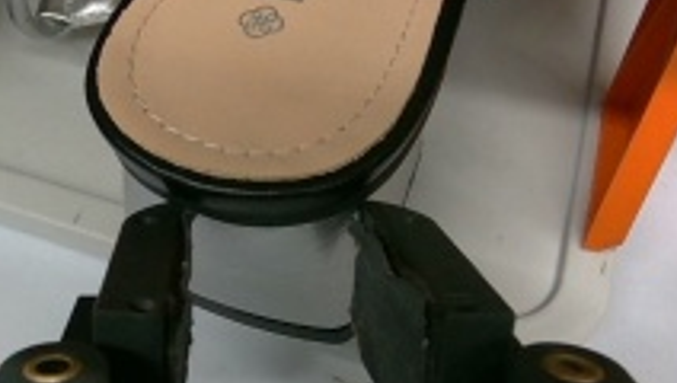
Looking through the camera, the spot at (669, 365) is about 0.154 m away.
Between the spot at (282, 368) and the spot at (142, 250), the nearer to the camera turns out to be the spot at (142, 250).
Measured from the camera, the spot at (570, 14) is 0.186 m away.
